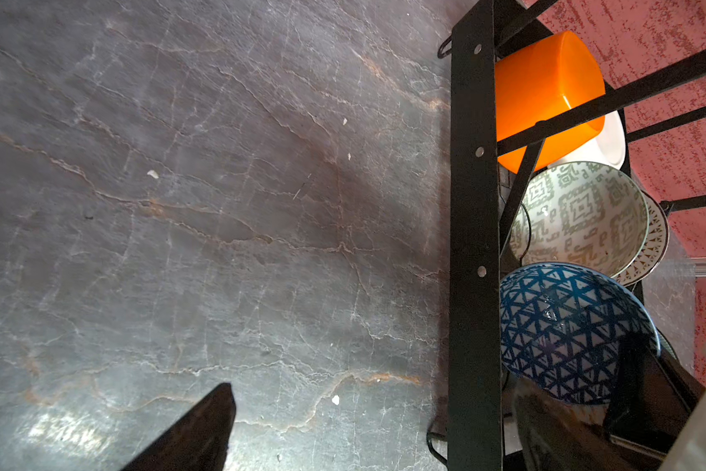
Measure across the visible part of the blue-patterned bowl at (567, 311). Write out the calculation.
True size ≈ 10.5 cm
Edges: (579, 266), (579, 403)
Size in the image = 403 − 266 = 137 px
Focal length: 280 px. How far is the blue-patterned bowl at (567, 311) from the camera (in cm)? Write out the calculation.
Distance = focal length × true size / size in the image = 280 × 10.5 / 137 = 21.5 cm
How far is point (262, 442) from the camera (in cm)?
18.5
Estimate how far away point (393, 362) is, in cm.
24.1
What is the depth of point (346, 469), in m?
0.210
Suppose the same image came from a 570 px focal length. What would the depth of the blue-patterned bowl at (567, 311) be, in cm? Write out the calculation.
Distance = focal length × true size / size in the image = 570 × 10.5 / 137 = 43.7 cm
